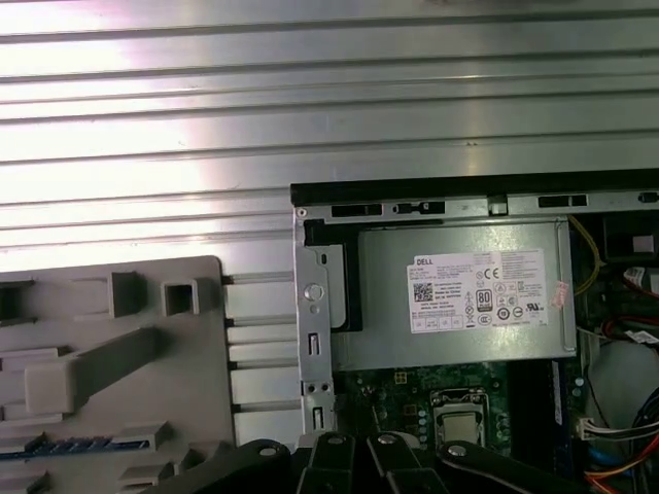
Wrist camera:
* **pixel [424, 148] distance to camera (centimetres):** 38.5
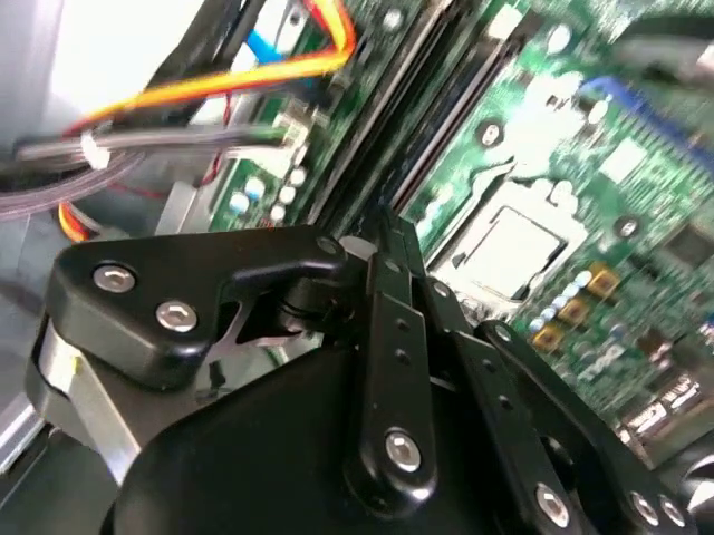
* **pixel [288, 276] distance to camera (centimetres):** 10.7
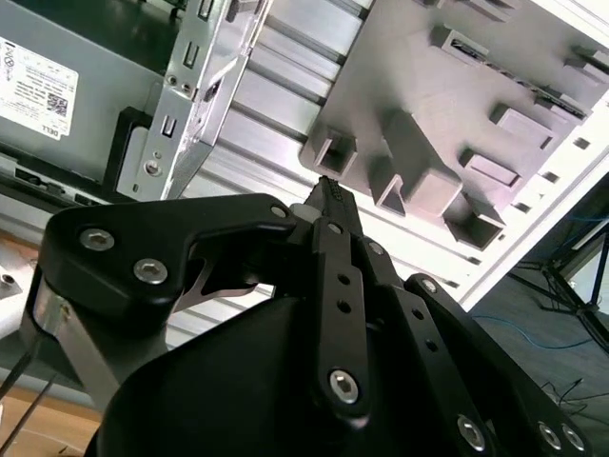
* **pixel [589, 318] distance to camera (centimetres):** 107.5
